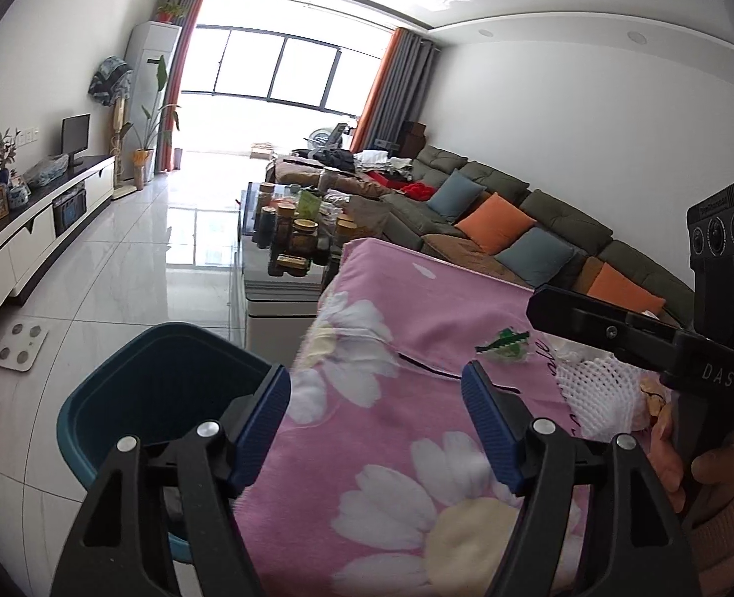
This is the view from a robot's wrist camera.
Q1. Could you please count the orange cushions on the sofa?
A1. Two orange cushions

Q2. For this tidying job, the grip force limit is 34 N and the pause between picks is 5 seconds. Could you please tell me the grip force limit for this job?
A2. The grip force limit is 34 N.

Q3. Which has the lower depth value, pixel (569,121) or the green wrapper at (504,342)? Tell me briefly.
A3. The green wrapper at (504,342) is the nearer one.

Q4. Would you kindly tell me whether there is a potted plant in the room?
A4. Yes, there is a potted plant in the room.

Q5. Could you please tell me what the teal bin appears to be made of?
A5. Plastic

